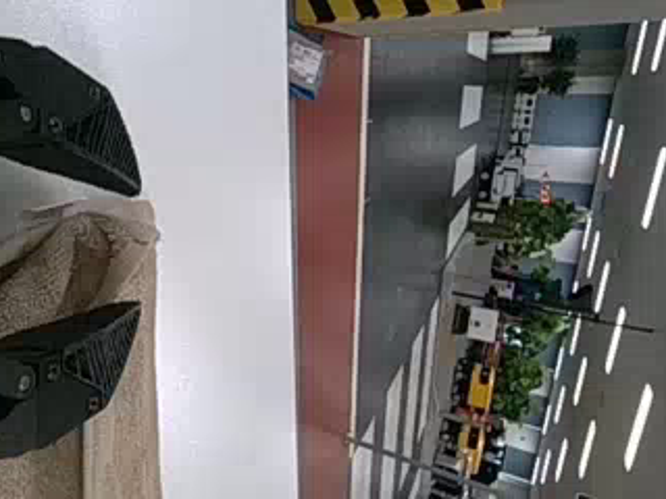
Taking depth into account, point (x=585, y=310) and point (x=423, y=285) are 2.31 metres apart.
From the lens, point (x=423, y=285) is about 5.52 metres away.
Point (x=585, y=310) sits 6.11 metres from the camera.
